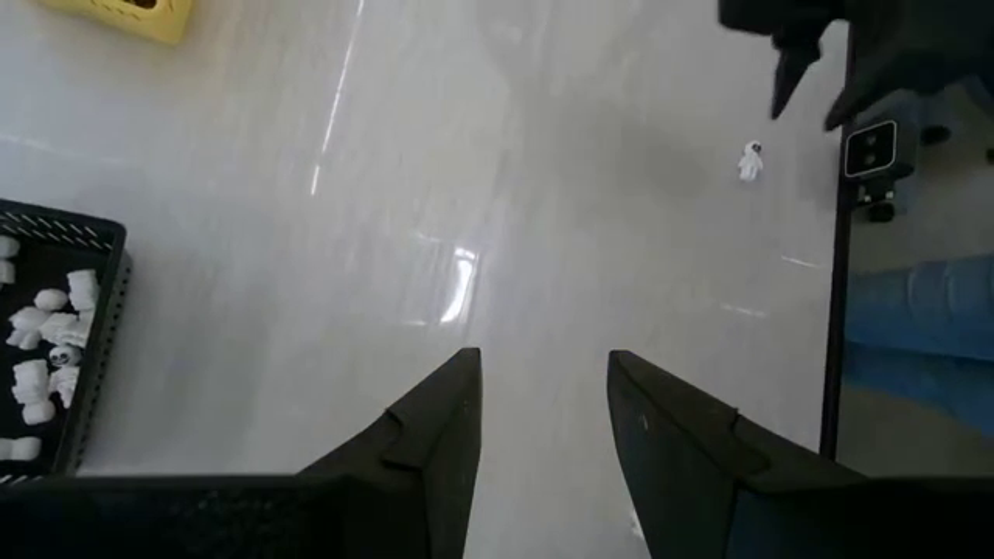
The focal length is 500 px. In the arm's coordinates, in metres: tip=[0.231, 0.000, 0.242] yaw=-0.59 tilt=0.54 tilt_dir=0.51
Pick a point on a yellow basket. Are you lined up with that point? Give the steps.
Yellow basket: pixel (157, 22)
Going straight down, the gripper lands at: (423, 355)
Error right in the picture: about -0.165 m
Error up in the picture: about 0.195 m
Picture right, in the arm's axes = (cos(yaw), sin(yaw)) = (cos(-0.59), sin(-0.59)) = (0.831, -0.556)
Picture up, in the arm's axes = (-sin(yaw), cos(yaw)) = (0.556, 0.831)
Move = error right * picture right + error up * picture up = -0.165 * (0.831, -0.556) + 0.195 * (0.556, 0.831) = (-0.029, 0.254) m
Target = tip + move = (0.231, 0.000) + (-0.029, 0.254) = (0.202, 0.254) m
Distance to move = sqrt((-0.029)^2 + 0.254^2) = 0.256 m
Lined up (within 0.02 m)? 0.256 >= 0.02, so no
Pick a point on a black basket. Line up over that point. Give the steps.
Black basket: pixel (70, 241)
Going straight down, the gripper lands at: (423, 355)
Error right in the picture: about -0.205 m
Error up in the picture: about 0.066 m
Picture right, in the arm's axes = (cos(yaw), sin(yaw)) = (cos(-0.59), sin(-0.59)) = (0.831, -0.556)
Picture up, in the arm's axes = (-sin(yaw), cos(yaw)) = (0.556, 0.831)
Move = error right * picture right + error up * picture up = -0.205 * (0.831, -0.556) + 0.066 * (0.556, 0.831) = (-0.134, 0.169) m
Target = tip + move = (0.231, 0.000) + (-0.134, 0.169) = (0.097, 0.169) m
Distance to move = sqrt((-0.134)^2 + 0.169^2) = 0.216 m
Already lined up (within 0.02 m)? 0.216 >= 0.02, so no
